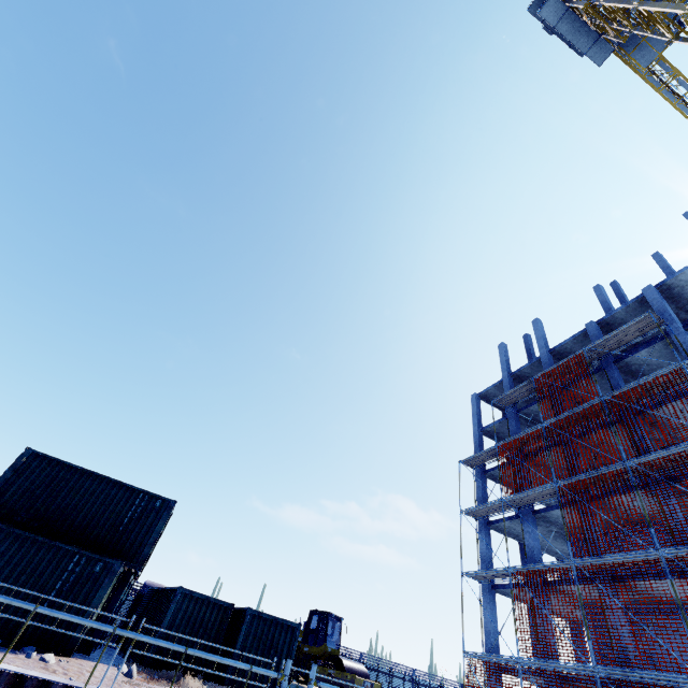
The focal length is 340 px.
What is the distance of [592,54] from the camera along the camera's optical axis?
23.4 m

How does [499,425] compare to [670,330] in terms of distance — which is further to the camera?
[499,425]

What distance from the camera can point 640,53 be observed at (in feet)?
78.5

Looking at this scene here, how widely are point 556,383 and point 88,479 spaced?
87.1 feet

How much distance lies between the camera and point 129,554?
13.1 m

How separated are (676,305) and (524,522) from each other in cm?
1780

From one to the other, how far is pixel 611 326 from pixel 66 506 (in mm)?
33406

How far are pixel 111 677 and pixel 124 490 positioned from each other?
6139 mm

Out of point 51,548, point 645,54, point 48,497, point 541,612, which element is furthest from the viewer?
point 645,54

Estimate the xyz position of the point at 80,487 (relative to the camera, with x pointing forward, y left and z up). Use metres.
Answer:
(13.62, 10.45, -5.68)

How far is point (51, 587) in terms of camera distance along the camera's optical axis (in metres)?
10.8

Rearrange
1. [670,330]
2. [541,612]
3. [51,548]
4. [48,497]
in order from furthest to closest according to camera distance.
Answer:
[670,330] → [541,612] → [48,497] → [51,548]

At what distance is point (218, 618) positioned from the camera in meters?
14.0

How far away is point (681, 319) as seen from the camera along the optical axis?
23750 millimetres

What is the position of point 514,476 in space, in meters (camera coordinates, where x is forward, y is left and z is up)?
(24.56, -12.17, -9.48)

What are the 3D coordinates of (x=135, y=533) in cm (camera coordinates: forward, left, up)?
(1355, 819, -747)

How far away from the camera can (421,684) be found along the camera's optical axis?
22.4m

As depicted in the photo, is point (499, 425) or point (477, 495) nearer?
point (477, 495)

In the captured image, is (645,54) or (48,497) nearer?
(48,497)

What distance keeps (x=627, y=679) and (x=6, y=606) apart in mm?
23431

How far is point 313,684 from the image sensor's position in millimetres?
3219

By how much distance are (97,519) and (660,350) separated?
3075 cm

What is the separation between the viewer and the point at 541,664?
1706cm
